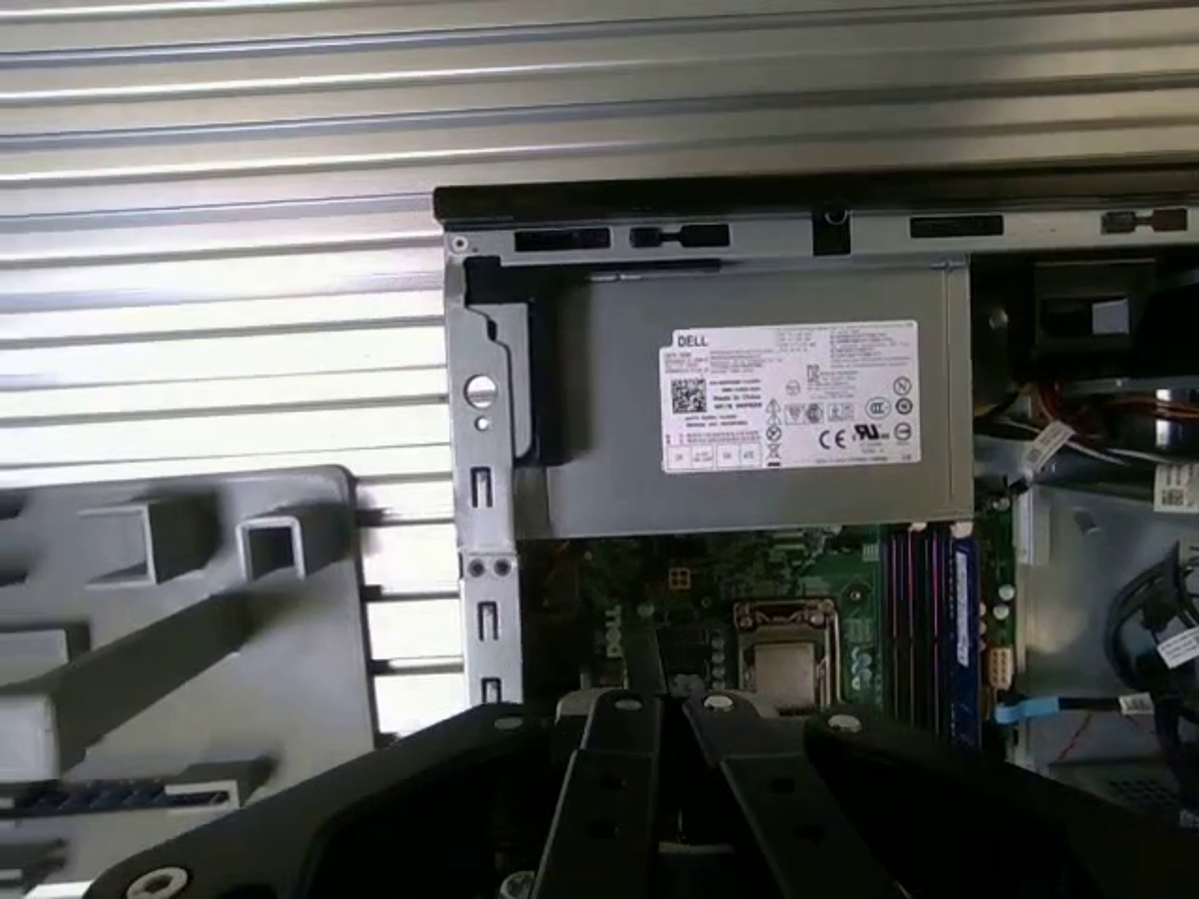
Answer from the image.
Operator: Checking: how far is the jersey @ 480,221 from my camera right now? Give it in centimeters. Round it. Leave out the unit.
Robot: not in this picture
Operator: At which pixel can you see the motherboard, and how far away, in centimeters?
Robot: 787,583, 37 centimetres
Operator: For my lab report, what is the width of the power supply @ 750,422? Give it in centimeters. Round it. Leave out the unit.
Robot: 8
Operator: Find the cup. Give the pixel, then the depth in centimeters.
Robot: no cup in view
